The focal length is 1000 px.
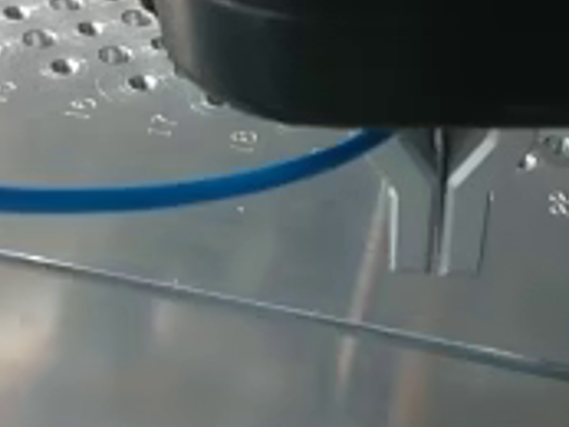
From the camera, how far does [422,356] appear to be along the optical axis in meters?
0.20

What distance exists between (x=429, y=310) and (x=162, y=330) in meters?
0.06

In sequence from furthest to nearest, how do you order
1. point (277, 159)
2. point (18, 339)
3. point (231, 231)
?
1. point (277, 159)
2. point (231, 231)
3. point (18, 339)

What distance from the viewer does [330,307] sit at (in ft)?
0.67

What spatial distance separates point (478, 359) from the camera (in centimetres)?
19.8

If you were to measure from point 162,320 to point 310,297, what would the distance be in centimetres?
3.1

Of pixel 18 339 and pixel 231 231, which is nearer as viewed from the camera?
pixel 18 339

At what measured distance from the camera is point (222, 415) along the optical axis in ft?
0.60

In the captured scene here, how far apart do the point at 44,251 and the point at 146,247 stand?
20mm

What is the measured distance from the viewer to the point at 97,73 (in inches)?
10.20

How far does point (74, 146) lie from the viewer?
23.6 centimetres

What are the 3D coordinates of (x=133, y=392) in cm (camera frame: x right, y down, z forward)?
(-2.7, 3.2, 18.4)

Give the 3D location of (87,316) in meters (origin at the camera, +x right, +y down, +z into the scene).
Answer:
(-0.038, 0.020, 0.196)

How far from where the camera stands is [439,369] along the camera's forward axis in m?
0.20

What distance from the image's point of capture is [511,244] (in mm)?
226

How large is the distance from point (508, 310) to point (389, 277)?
2.6cm

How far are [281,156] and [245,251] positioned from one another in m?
0.04

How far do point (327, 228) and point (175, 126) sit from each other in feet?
0.16

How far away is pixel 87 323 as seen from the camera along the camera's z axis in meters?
0.20

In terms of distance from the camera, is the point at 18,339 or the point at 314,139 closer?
the point at 18,339

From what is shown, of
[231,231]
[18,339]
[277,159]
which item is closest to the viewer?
[18,339]

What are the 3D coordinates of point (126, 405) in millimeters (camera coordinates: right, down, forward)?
(-28, 34, 181)
